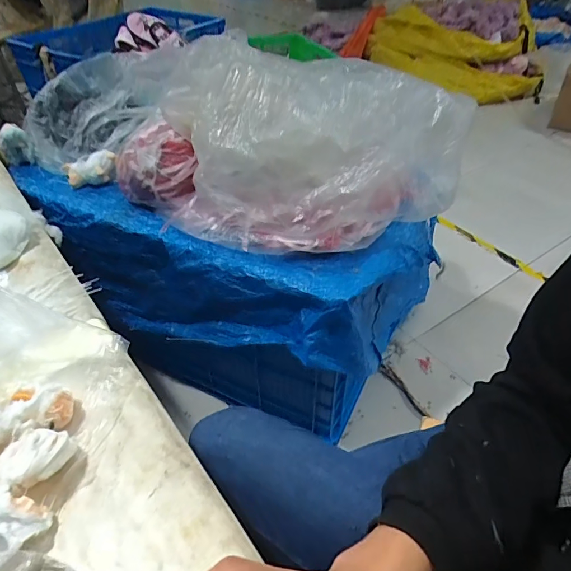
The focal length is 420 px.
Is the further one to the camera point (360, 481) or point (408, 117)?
point (408, 117)

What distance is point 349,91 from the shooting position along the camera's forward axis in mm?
741

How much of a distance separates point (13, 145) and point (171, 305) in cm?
59.8

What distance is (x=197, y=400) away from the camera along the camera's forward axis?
3.799 feet

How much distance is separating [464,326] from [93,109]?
4.142 ft

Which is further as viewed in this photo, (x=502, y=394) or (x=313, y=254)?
(x=313, y=254)

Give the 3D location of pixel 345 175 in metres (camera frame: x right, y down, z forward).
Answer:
(0.104, -0.191, 0.721)

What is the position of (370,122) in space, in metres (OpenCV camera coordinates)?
(0.150, -0.286, 0.732)

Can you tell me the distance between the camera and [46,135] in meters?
1.039

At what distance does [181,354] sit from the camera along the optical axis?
1.102m

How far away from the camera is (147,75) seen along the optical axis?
3.494 ft

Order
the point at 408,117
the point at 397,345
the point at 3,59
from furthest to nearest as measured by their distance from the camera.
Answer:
the point at 3,59
the point at 397,345
the point at 408,117

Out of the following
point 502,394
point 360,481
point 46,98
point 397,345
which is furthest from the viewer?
point 397,345

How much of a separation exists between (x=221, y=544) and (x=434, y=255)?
2.442 feet

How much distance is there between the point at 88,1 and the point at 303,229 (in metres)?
2.215

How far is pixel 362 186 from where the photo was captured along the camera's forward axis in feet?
2.378

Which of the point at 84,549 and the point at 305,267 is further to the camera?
the point at 305,267

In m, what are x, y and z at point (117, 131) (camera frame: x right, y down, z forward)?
(-0.426, -0.389, 1.052)

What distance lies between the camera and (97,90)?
106.3cm

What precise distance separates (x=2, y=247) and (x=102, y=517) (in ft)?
1.177

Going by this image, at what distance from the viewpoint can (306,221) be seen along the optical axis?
76.3 cm

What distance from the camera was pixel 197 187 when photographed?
0.760 metres

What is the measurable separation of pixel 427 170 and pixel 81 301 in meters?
0.621
